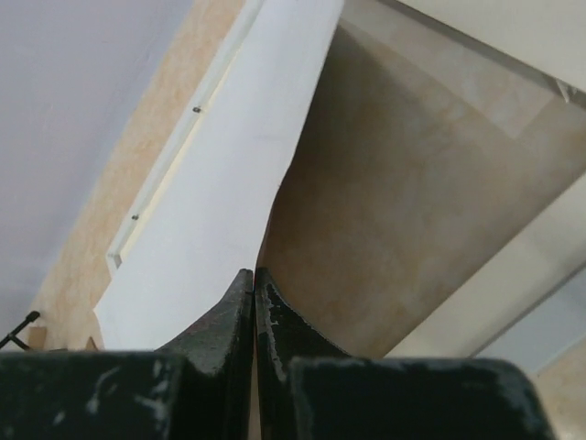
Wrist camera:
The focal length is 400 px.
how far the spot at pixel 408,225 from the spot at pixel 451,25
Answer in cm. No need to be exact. Best guess: 12 cm.
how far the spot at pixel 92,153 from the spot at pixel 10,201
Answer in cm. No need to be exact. Best guess: 15 cm.
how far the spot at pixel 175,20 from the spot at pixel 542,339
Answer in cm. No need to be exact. Best guess: 51 cm.
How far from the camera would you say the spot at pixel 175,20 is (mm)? I'd say 493 mm.
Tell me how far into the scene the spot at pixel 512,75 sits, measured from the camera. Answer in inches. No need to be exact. Its depth is about 8 in.
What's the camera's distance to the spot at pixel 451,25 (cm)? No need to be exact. Roughly 24 cm from the viewpoint.
